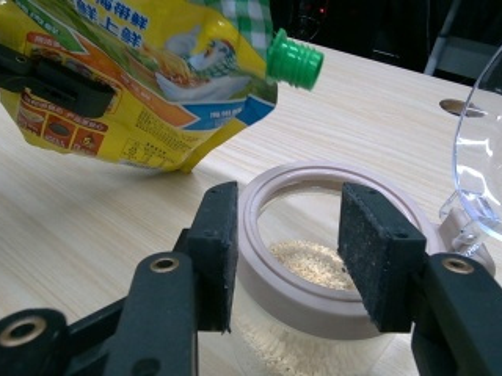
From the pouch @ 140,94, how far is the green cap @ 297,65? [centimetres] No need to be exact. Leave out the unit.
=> 10
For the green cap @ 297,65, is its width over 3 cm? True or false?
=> False
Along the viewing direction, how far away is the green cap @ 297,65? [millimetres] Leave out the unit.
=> 168
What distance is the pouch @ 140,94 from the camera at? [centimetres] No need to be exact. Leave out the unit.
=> 20
